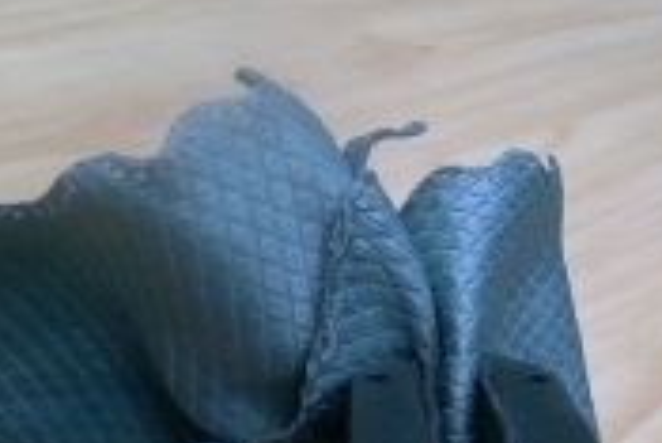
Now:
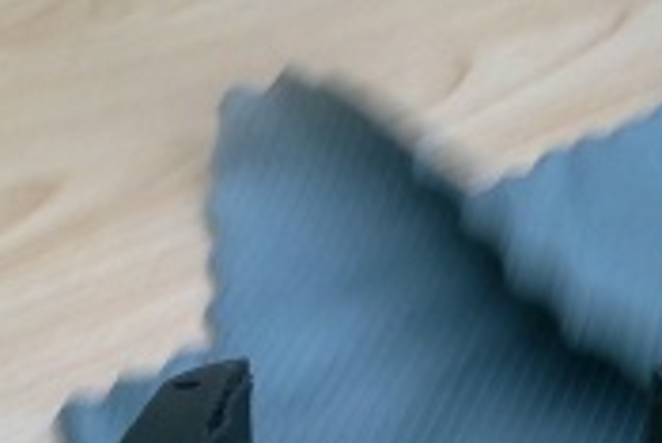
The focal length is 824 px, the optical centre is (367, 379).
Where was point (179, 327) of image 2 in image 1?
hidden
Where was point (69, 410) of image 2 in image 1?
out of view
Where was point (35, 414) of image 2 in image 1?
out of view
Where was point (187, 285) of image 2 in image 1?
hidden
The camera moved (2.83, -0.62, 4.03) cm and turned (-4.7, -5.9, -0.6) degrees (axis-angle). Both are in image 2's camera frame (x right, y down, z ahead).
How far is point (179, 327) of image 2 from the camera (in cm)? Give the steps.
In image 1: hidden, so can't triangulate
Depth: about 16.8 cm
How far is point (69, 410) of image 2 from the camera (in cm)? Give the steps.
In image 1: out of view, so can't triangulate
Depth: about 15.2 cm
